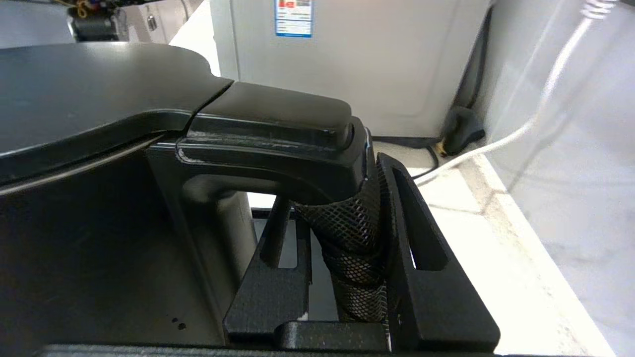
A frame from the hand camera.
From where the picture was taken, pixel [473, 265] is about 37.2 centimetres away.
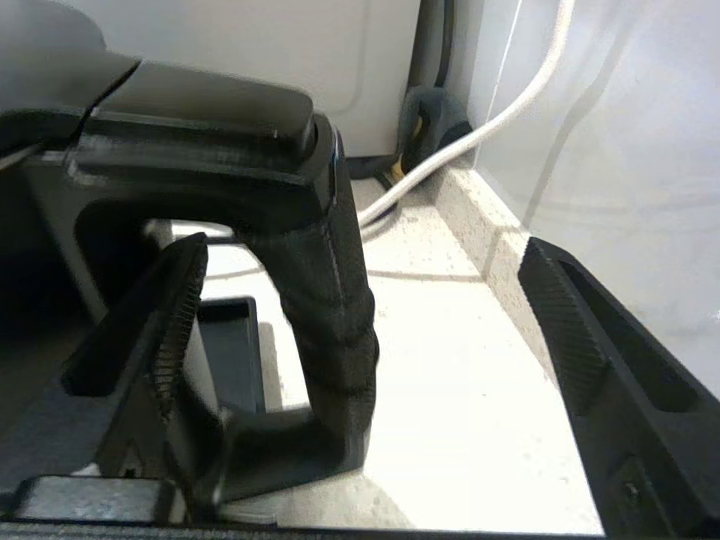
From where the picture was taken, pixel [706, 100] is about 20.0 centimetres away.
